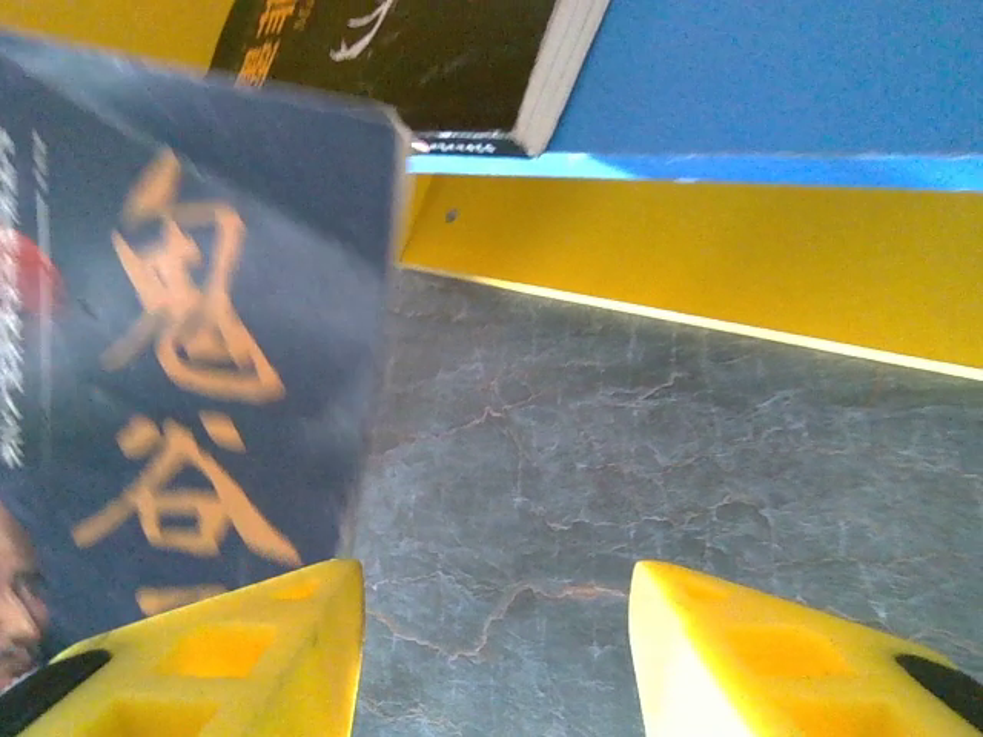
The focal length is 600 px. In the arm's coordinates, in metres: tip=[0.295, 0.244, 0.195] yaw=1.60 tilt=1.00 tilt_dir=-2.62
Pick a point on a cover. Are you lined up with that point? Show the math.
Cover: at (200, 231)
Spot straight below the gripper: (777, 595)
Error right in the image ≈ -0.039 m
Error up in the image ≈ 0.061 m
Image right, in the arm's axes = (cos(yaw), sin(yaw)) = (cos(1.60), sin(1.60)) = (-0.029, 1.000)
Image up, in the arm's axes = (-sin(yaw), cos(yaw)) = (-1.000, -0.029)
Move = error right · image right + error up · image up = -0.039 · (-0.029, 1.000) + 0.061 · (-1.000, -0.029) = (-0.060, -0.041) m
Target = tip + move = (0.295, 0.244) + (-0.060, -0.041) = (0.235, 0.203) m
Length of the move = √((-0.060)² + (-0.041)²) = 0.073 m
Lined up (within 0.02 m)? 0.073 ≥ 0.02, so no
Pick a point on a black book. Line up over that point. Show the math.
Black book: at (476, 72)
Spot straight below the gripper: (777, 595)
Error right in the image ≈ -0.019 m
Error up in the image ≈ 0.134 m
Image right, in the arm's axes = (cos(yaw), sin(yaw)) = (cos(1.60), sin(1.60)) = (-0.029, 1.000)
Image up, in the arm's axes = (-sin(yaw), cos(yaw)) = (-1.000, -0.029)
Move = error right · image right + error up · image up = -0.019 · (-0.029, 1.000) + 0.134 · (-1.000, -0.029) = (-0.133, -0.023) m
Target = tip + move = (0.295, 0.244) + (-0.133, -0.023) = (0.162, 0.221) m
Length of the move = √((-0.133)² + (-0.023)²) = 0.135 m
Lined up already (within 0.02 m)? 0.135 ≥ 0.02, so no
